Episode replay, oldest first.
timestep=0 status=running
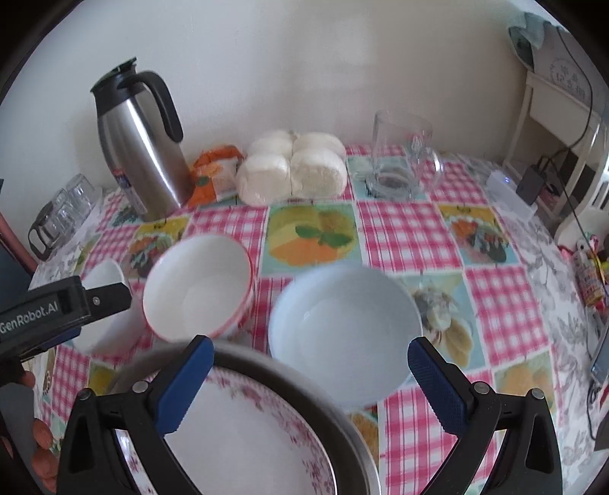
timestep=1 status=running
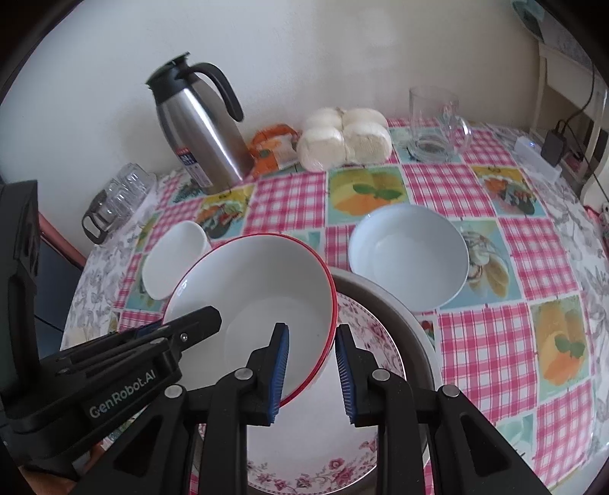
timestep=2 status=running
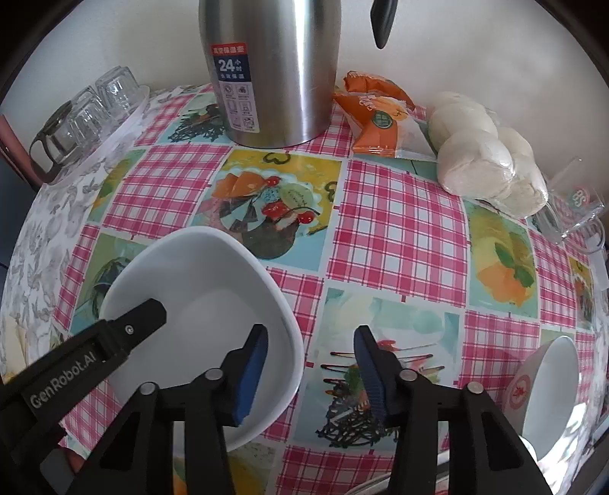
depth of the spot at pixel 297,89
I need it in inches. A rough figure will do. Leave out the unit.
6
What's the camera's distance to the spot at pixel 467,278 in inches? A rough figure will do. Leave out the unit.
7
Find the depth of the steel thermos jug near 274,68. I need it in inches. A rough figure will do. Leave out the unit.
5
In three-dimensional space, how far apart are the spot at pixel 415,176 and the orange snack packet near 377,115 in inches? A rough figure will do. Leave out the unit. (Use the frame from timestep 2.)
3
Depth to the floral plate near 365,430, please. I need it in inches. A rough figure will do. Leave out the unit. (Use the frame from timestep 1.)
6
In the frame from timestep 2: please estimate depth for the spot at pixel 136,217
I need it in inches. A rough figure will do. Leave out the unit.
7
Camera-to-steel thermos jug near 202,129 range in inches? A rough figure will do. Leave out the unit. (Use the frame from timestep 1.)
12
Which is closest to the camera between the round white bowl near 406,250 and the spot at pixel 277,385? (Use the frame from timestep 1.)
spot at pixel 277,385
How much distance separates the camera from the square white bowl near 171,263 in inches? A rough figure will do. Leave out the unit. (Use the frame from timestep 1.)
12
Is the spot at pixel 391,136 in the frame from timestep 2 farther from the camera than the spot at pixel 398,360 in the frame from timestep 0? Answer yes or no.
Yes.
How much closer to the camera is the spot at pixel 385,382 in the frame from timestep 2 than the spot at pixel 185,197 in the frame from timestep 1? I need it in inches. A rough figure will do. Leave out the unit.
15
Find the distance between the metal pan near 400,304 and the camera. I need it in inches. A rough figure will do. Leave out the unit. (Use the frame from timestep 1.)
7
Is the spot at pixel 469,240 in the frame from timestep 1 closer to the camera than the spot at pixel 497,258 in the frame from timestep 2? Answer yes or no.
No.
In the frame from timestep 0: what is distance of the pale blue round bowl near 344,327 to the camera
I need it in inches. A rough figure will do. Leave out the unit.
8
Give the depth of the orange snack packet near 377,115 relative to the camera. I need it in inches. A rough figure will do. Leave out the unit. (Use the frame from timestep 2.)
7
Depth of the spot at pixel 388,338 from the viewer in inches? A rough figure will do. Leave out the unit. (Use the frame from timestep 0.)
7
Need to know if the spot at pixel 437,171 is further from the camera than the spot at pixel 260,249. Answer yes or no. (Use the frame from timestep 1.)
Yes.
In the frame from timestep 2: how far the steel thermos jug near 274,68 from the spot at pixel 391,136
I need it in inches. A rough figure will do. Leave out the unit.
5
